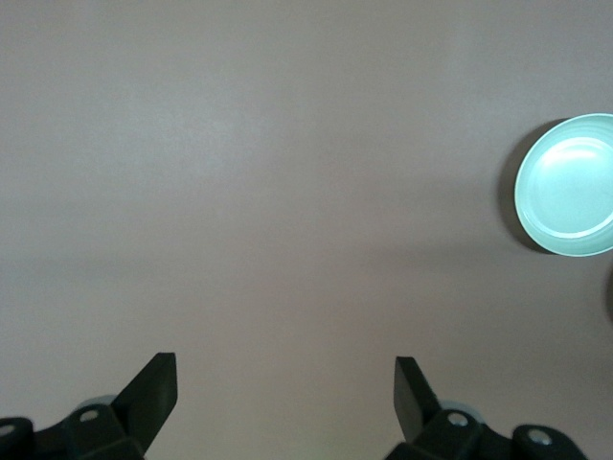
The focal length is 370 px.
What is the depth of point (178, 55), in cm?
51.7
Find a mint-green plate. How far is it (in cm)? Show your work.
Position in the image: (565, 176)
Opposite edges: (563, 122), (563, 254)
Span in pixels = 254 - 122 = 132 px
Real span ≈ 18.7 cm
Depth = focal length * real span / span in pixels = 370 * 18.7 / 132 = 52.4 cm
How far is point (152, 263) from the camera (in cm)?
58.2
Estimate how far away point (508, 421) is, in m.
0.62
